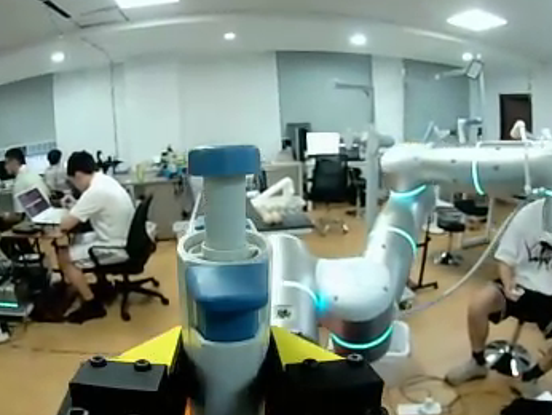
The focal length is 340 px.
Looking at pixel (x=152, y=284) and pixel (x=444, y=136), the one further back is pixel (x=444, y=136).
Looking at pixel (x=88, y=91) and pixel (x=316, y=240), the one further back is pixel (x=88, y=91).
Looking at pixel (x=2, y=315) and pixel (x=351, y=27), the one further back is pixel (x=351, y=27).
Pixel (x=311, y=118) has a depth from the camera of 548 cm.
Pixel (x=311, y=118) and pixel (x=88, y=91) sit about 369 cm from each other.
A string stretched from pixel (x=444, y=136) to pixel (x=316, y=240) would measure 322 cm.
As the crow flies, pixel (x=2, y=315) to pixel (x=351, y=27) is 477 cm.
